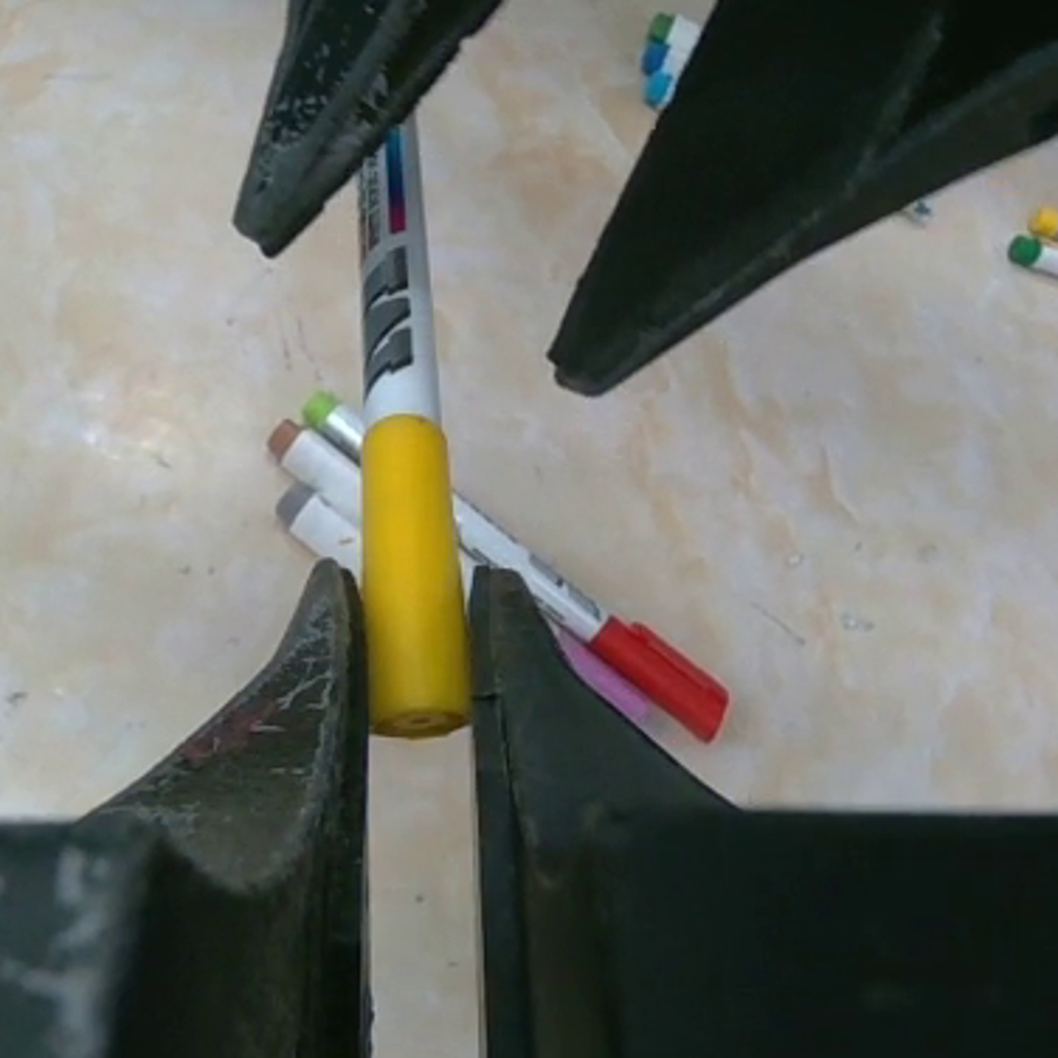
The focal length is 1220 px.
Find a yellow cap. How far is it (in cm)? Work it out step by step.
Pixel: (412, 597)
Edges: (365, 578), (458, 572)
Size in pixels = sqrt((458 - 365)^2 + (578 - 572)^2) = 93 px
Actual size: about 1.0 cm
Depth = focal length * actual size / size in pixels = 1220 * 1.0 / 93 = 13.1 cm
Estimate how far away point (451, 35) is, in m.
0.14
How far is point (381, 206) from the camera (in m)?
0.17
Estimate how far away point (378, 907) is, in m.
0.07
